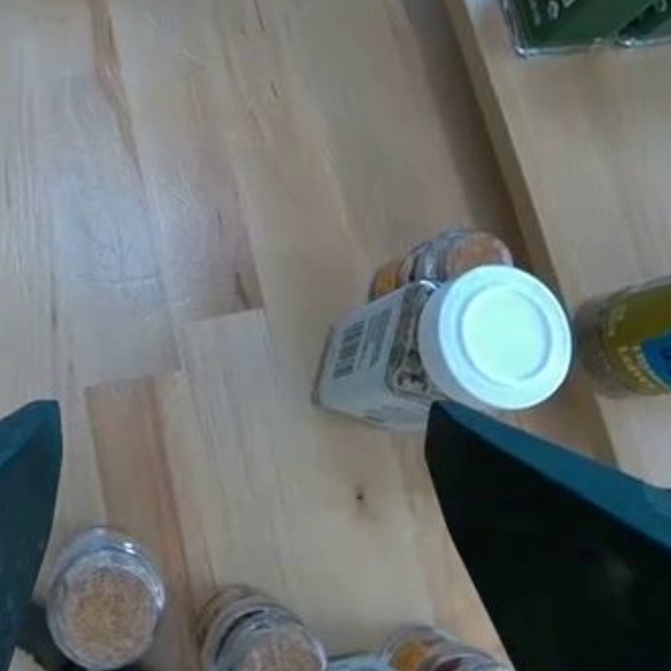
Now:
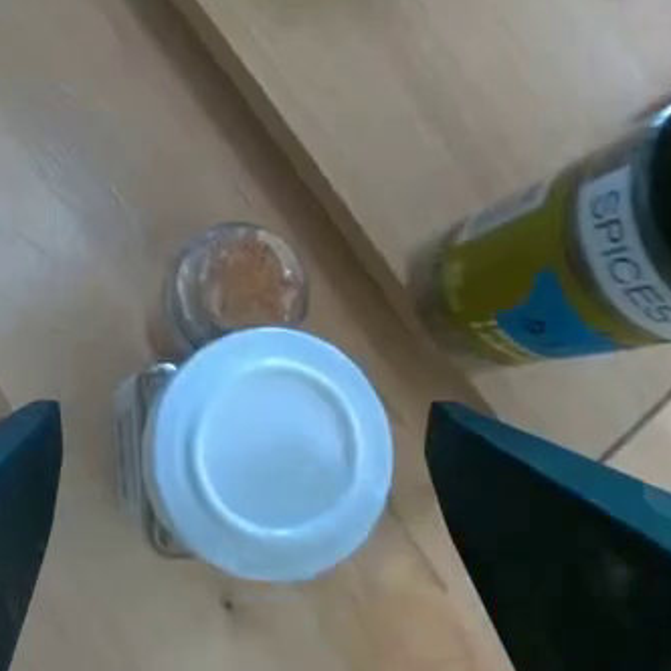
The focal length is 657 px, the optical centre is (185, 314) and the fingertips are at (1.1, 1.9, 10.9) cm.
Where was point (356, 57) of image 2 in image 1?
[589, 163]
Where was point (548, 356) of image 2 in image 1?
out of view
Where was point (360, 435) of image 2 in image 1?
[555, 338]
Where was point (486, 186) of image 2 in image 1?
[651, 273]
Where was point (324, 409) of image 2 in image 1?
[536, 318]
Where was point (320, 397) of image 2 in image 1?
[535, 310]
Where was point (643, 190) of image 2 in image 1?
out of view
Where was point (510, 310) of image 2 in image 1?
[654, 338]
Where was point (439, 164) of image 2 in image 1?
[625, 252]
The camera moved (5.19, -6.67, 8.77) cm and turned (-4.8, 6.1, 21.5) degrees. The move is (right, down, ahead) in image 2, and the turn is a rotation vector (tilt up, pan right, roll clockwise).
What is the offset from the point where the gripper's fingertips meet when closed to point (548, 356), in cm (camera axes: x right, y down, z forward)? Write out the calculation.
Match in image 1: out of view, so can't triangulate
Depth by eye ≈ 16.3 cm
Right of the camera = (x - centre x) · depth / focal length = (548 - 185) · 16.3 / 657 = 9.0 cm
Down from the camera = (y - centre y) · depth / focal length = (356 - 314) · 16.3 / 657 = 1.0 cm
Offset = (right, down, depth) - fingertips = (9.0, 1.0, 16.3) - (1.1, 1.9, 10.9) = (7.9, -0.9, 5.4) cm
Between the fingers? no
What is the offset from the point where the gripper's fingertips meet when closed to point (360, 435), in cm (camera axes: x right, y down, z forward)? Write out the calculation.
Match in image 1: (555, 338)
Lens distortion: small
Without the rotation = (555, 338) rotated by (4.8, -6.1, -21.5) degrees = (446, 165)
Disparity in y = 165 - 435 = -270 px
Pixels from centre = 165 - 314 = -149 px
Depth = (focal length · move down - pixels from centre · move ahead) / disparity = (657 · (-6.67) - (-149) · 8.77) / (-270) = (-4382.19 - (-1306.73)) / (-270) = -3075.46 / (-270) = 11.4 cm
Right of the camera = (x - centre x) · depth / focal length = (360 - 185) · 11.4 / 657 = 3.0 cm
Down from the camera = (y - centre y) · depth / focal length = (435 - 314) · 11.4 / 657 = 2.1 cm
Offset = (right, down, depth) - fingertips = (3.0, 2.1, 11.4) - (1.1, 1.9, 10.9) = (1.9, 0.2, 0.5) cm
Between the fingers? yes
